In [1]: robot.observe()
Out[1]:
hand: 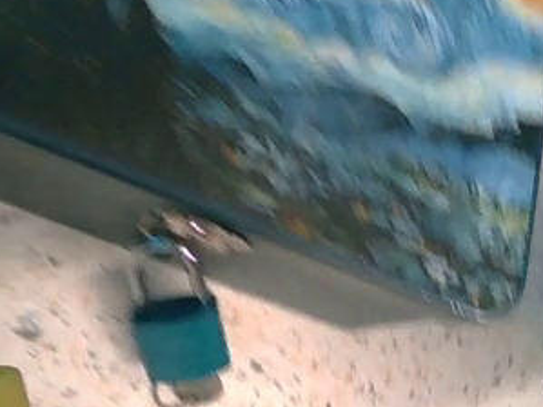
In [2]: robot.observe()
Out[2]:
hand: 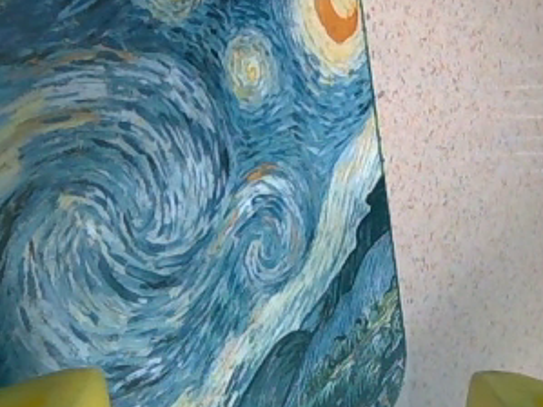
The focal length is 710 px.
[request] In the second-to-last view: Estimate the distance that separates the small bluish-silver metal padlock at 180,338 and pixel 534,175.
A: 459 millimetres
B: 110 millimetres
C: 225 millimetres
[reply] B: 110 millimetres
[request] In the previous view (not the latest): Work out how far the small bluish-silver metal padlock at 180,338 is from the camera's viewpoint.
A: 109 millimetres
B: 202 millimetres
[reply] B: 202 millimetres
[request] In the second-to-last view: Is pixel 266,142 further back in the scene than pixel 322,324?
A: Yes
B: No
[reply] B: No
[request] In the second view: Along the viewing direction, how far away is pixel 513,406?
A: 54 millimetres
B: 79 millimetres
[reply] B: 79 millimetres
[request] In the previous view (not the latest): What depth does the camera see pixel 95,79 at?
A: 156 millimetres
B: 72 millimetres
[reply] A: 156 millimetres
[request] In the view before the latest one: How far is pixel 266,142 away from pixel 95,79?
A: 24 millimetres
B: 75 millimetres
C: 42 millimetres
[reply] C: 42 millimetres
